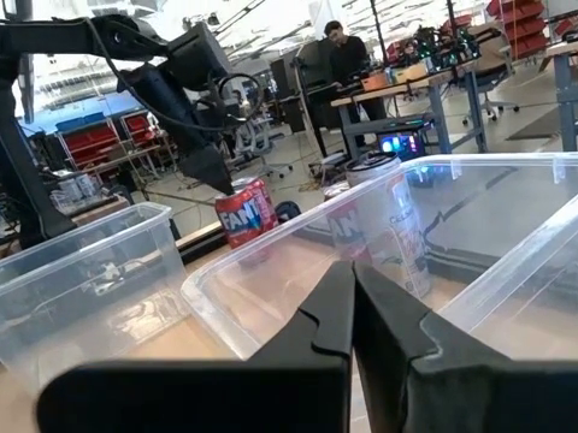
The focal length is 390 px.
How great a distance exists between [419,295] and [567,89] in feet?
9.96

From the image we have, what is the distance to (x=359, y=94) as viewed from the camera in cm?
343.1

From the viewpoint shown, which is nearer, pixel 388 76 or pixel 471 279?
pixel 471 279

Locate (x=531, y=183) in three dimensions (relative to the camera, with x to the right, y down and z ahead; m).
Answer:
(0.188, -0.026, 0.287)

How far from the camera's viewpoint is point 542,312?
329 mm

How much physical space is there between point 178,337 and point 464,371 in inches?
20.37

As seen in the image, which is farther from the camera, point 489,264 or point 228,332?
point 489,264

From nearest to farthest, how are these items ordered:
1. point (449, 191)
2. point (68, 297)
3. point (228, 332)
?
1. point (228, 332)
2. point (449, 191)
3. point (68, 297)

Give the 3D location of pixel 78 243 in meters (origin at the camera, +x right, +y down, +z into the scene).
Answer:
(-0.317, 0.041, 0.611)

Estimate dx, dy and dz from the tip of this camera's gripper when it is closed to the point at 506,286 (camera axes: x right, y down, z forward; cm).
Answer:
(7.3, 1.1, 4.9)

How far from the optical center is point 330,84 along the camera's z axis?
402.4cm

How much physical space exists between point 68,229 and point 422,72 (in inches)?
123.70

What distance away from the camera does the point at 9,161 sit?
23.72 inches

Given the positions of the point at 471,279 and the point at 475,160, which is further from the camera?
the point at 471,279

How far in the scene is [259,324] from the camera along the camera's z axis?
11.42 inches

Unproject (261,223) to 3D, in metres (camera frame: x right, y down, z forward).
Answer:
(-0.045, 0.012, 0.679)

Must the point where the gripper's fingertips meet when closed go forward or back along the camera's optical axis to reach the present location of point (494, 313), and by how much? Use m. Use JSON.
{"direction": "forward", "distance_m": 0.046}

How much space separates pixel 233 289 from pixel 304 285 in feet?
0.21

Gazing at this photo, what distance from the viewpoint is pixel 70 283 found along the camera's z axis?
0.48 meters

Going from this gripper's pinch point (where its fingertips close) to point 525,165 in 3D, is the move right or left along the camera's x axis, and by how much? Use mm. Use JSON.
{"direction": "right", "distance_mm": 163}

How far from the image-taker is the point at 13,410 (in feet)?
1.58

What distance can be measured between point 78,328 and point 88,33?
1.247 feet

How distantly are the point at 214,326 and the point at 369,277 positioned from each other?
122 millimetres

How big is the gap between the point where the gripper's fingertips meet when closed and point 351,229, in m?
0.25

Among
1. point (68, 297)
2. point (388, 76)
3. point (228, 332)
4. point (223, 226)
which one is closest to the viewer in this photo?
point (228, 332)

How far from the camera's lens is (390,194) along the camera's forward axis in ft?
1.24

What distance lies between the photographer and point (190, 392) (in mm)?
35
